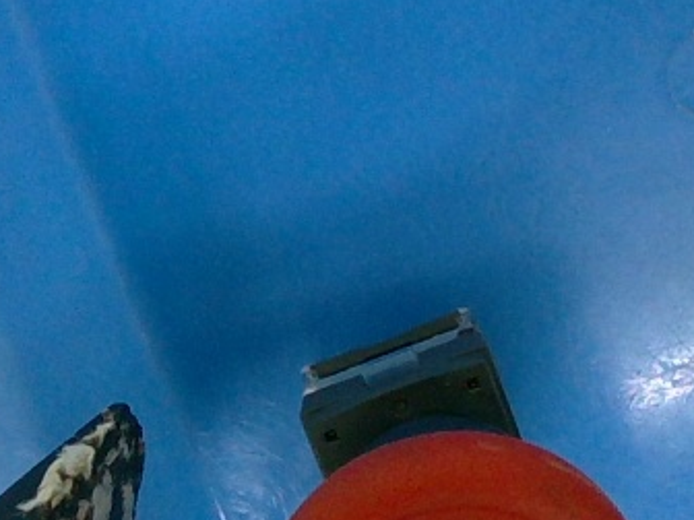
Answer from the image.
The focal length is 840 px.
Along the camera's viewing axis, the surface at (664, 228) is 148 mm out.
The distance from the surface at (664, 228) to the surface at (643, 174) is 11 mm.
The depth at the surface at (116, 228) is 149 mm.
The direct distance between the surface at (488, 500) and the surface at (116, 228) works out to 93 mm.
